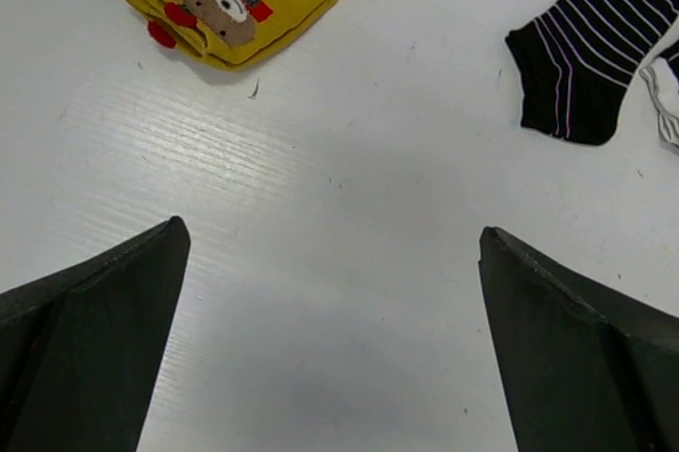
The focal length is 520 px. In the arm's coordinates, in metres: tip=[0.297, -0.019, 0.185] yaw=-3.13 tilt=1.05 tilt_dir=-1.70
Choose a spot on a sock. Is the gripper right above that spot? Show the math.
Sock: pixel (578, 54)
Where the gripper would land: (279, 243)
Offset right in the picture ≈ 0.206 m
Offset up in the picture ≈ 0.136 m
Picture right, in the arm's axes = (cos(yaw), sin(yaw)) = (cos(-3.13), sin(-3.13)) = (-1.000, -0.012)
Picture up, in the arm's axes = (-sin(yaw), cos(yaw)) = (0.012, -1.000)
Move = offset right × picture right + offset up × picture up = 0.206 × (-1.000, -0.012) + 0.136 × (0.012, -1.000) = (-0.204, -0.138) m
Goal = tip + move = (0.297, -0.019) + (-0.204, -0.138) = (0.093, -0.157) m
Distance to move = √((-0.204)² + (-0.138)²) = 0.246 m
Lined up (within 0.02 m)? 0.246 ≥ 0.02, so no
